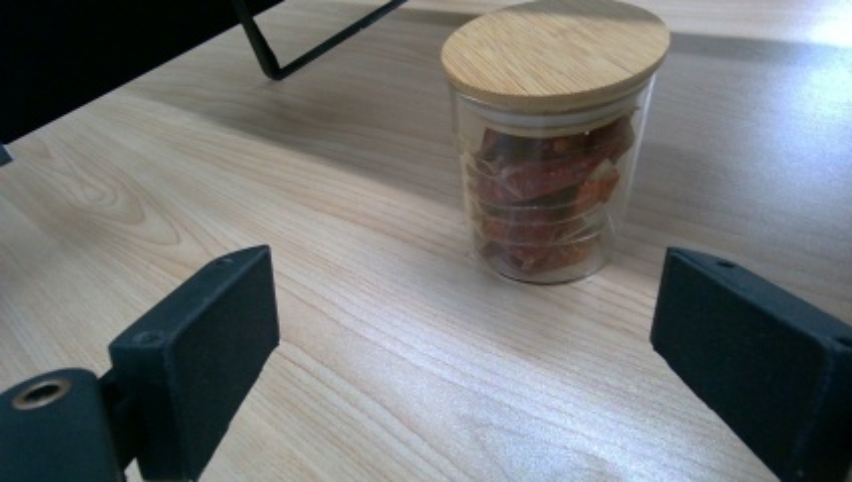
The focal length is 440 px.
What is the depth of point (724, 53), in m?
0.26
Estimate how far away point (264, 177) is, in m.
0.25
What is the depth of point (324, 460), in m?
0.13
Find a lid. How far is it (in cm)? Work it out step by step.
Position in the image: (551, 55)
Edges: (443, 56), (664, 56)
Span in the image = 664 − 443 = 221 px
Actual span ≈ 5.7 cm
Distance from the camera = focal length × actual span ÷ span in the image = 440 × 5.7 ÷ 221 = 11.3 cm
